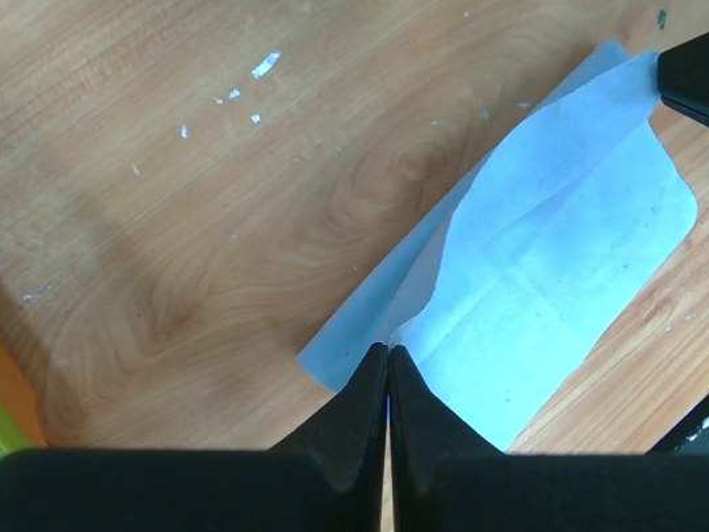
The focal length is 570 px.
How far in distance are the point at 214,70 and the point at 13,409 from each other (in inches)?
3.54

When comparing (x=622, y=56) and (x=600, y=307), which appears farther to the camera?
(x=600, y=307)

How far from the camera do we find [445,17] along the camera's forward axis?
0.160 meters

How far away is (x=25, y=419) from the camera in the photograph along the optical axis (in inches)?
5.08

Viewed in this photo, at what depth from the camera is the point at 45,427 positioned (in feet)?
0.494

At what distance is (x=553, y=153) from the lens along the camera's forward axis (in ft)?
0.542

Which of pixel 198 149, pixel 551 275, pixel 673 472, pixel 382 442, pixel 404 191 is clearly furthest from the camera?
pixel 551 275

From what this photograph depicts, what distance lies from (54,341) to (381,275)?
88 millimetres

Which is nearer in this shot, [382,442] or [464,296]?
[382,442]

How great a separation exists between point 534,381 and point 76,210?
0.156 meters

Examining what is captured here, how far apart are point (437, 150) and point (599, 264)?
0.078 meters

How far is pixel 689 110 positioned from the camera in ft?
0.467

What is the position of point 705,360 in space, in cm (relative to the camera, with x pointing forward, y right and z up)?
(23.5, 15.1, -4.0)

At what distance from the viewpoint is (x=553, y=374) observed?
0.674 ft

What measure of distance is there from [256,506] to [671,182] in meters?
0.213

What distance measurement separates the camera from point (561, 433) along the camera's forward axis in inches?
8.48

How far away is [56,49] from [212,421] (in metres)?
0.102

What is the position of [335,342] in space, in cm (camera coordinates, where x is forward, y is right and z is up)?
(17.0, -0.5, -2.3)

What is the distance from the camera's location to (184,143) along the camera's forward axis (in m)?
0.145

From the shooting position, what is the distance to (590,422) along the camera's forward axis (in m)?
0.219

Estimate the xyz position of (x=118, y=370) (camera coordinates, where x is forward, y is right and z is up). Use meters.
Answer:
(0.153, -0.062, -0.028)

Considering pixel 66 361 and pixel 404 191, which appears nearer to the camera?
pixel 66 361

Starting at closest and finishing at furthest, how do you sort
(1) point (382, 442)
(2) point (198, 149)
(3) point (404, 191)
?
(1) point (382, 442), (2) point (198, 149), (3) point (404, 191)
